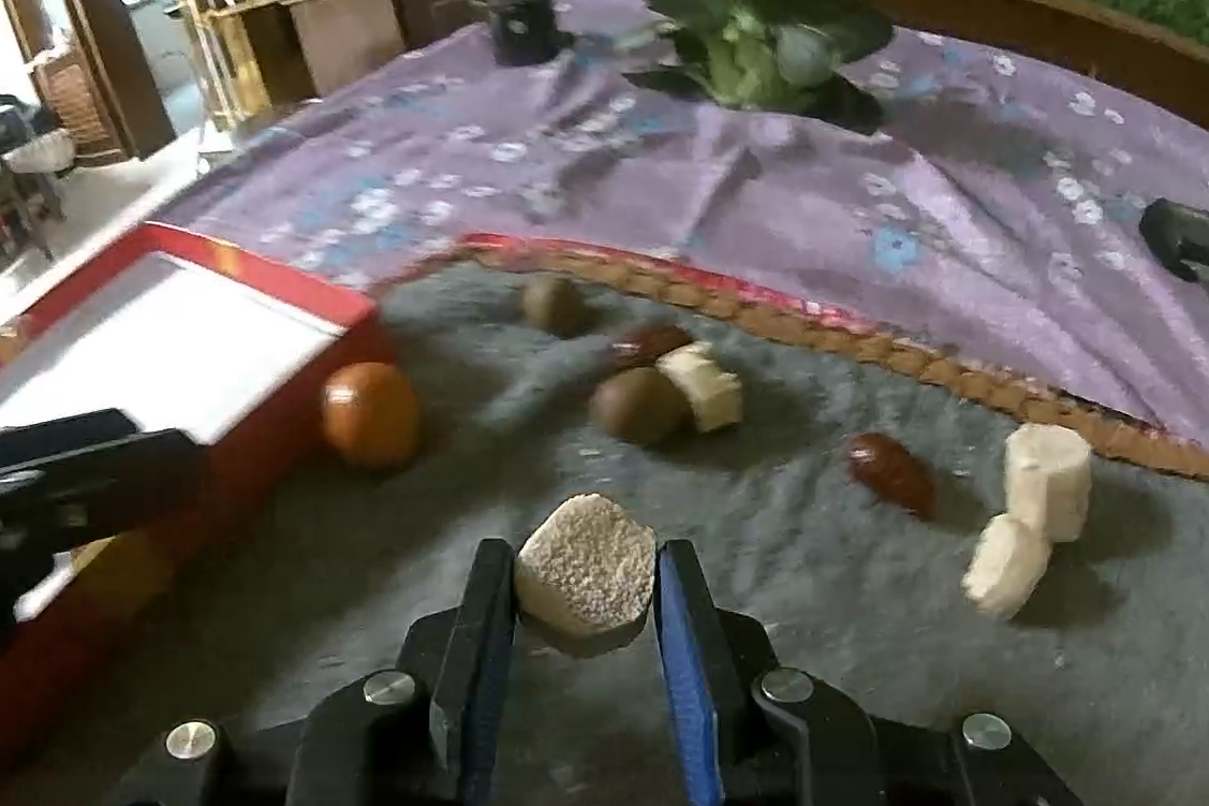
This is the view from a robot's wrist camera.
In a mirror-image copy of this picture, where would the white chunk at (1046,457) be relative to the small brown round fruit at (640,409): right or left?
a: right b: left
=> b
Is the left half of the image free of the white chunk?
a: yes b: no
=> a
